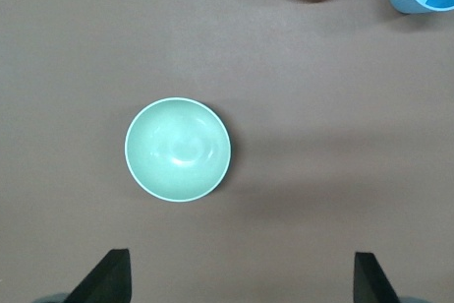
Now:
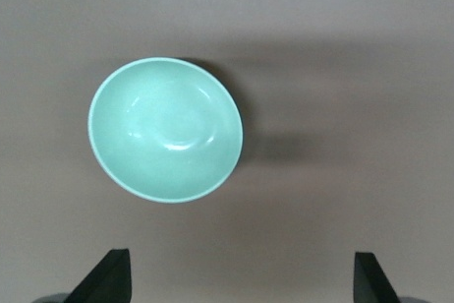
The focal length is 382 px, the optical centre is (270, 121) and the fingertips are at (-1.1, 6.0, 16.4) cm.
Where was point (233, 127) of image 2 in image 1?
[224, 146]
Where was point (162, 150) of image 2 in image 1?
[174, 165]
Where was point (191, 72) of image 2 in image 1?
[195, 108]
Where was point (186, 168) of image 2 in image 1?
[191, 177]
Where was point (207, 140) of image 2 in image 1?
[206, 157]
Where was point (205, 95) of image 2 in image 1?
[205, 126]
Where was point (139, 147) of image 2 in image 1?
[158, 163]
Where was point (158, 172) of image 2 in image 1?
[171, 181]
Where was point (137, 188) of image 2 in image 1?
[156, 191]
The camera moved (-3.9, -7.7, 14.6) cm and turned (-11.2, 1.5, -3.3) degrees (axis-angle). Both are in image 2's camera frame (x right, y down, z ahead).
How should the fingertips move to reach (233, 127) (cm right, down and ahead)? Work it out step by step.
In image 1: (224, 146)
Lens distortion: small
Without the rotation = (224, 146) rotated by (11.2, -1.5, 3.3) degrees = (214, 68)
Shift in y = 68 - 127 = -59 px
Pixels from centre = 68 - 121 = -53 px
Depth = (focal length × move down - pixels from centre × move ahead) / shift = (382 × (-7.7) - (-53) × 14.6) / (-59) = (-2941.4 - (-773.8)) / (-59) = -2167.6 / (-59) = 36.7 cm
Right of the camera = (x - centre x) × depth / focal length = (233 - 270) × 36.7 / 382 = -3.6 cm
Down from the camera = (y - centre y) × depth / focal length = (127 - 121) × 36.7 / 382 = 0.6 cm
From the fingertips = (right, down, depth) - fingertips = (-3.6, 0.6, 36.7) - (-1.1, 6.0, 16.4) = (-2.5, -5.4, 20.3) cm
Is that point where the fingertips would close? no
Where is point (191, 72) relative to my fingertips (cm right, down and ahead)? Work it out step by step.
In image 1: (195, 108)
Lens distortion: small
Without the rotation = (195, 108) rotated by (11.2, -1.5, 3.3) degrees = (185, 27)
Shift in y = 27 - 72 = -45 px
Pixels from centre = 27 - 121 = -94 px
Depth = (focal length × move down - pixels from centre × move ahead) / shift = (382 × (-7.7) - (-94) × 14.6) / (-45) = (-2941.4 - (-1372.4)) / (-45) = -1569 / (-45) = 34.9 cm
Right of the camera = (x - centre x) × depth / focal length = (191 - 270) × 34.9 / 382 = -7.2 cm
Down from the camera = (y - centre y) × depth / focal length = (72 - 121) × 34.9 / 382 = -4.5 cm
From the fingertips = (right, down, depth) - fingertips = (-7.2, -4.5, 34.9) - (-1.1, 6.0, 16.4) = (-6.1, -10.5, 18.5) cm
Is that point where the fingertips would close? no
